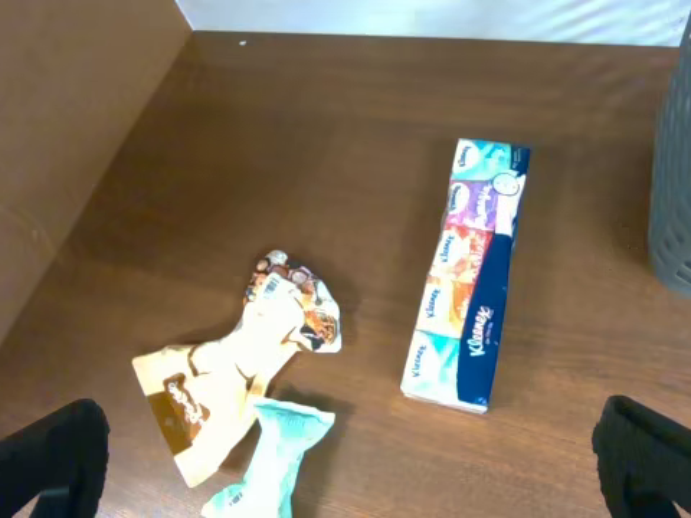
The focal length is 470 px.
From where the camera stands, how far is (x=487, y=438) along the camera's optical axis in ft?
1.340

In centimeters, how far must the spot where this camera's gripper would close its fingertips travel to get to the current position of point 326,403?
38.1

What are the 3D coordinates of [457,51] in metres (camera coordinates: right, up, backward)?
(0.152, 0.281, -0.624)

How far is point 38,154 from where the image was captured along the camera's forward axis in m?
0.597

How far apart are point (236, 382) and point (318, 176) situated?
0.871ft

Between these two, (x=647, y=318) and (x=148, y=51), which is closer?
(x=647, y=318)

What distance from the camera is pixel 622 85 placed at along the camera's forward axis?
53.5cm

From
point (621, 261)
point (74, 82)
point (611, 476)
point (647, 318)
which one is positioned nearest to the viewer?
point (611, 476)

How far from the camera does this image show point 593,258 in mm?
454

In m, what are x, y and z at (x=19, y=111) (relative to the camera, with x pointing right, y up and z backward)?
(-0.382, 0.173, -0.566)

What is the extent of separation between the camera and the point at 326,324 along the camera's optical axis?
46.9 cm

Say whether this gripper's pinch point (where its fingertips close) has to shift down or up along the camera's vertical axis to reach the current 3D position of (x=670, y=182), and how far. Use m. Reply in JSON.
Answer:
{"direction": "up", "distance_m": 0.096}

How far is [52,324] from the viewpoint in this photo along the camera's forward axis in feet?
1.935

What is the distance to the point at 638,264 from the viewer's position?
0.440 metres

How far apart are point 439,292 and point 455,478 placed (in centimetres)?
16.2

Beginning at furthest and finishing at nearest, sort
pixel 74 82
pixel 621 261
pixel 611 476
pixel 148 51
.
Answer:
1. pixel 148 51
2. pixel 74 82
3. pixel 621 261
4. pixel 611 476

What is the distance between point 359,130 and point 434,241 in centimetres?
19.3

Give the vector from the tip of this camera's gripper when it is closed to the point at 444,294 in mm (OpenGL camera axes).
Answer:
(85, 2, -324)

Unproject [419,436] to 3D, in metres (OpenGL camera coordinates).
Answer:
(0.068, -0.163, -0.424)

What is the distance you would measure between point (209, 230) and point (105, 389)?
0.213 metres

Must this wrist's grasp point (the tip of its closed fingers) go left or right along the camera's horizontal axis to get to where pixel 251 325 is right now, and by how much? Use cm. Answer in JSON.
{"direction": "left", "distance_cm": 10.0}

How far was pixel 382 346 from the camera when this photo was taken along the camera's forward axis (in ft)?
1.542

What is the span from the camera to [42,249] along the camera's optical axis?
624mm

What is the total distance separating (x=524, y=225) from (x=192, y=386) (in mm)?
379

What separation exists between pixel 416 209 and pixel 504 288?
0.158m

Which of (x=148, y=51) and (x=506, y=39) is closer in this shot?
(x=506, y=39)
